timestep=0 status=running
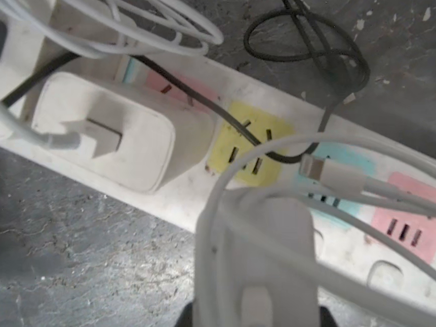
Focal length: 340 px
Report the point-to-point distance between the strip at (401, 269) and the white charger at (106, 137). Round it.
6 in.
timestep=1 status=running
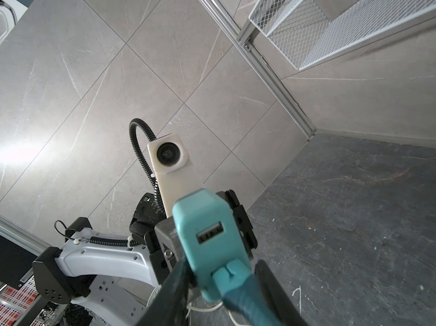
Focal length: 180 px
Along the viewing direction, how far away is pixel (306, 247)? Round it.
17 in.
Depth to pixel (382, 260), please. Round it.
12 in.
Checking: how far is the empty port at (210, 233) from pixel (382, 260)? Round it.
15 in.
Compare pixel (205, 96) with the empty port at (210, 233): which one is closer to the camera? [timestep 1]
The empty port at (210, 233).
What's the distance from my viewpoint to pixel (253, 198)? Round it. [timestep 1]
32 in.
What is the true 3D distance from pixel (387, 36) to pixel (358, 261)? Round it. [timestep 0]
4 in.
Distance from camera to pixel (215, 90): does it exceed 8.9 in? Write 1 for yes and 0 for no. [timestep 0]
0
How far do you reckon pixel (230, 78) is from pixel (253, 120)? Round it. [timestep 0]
1 in.
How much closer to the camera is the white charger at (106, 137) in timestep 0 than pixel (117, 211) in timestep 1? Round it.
24 in.
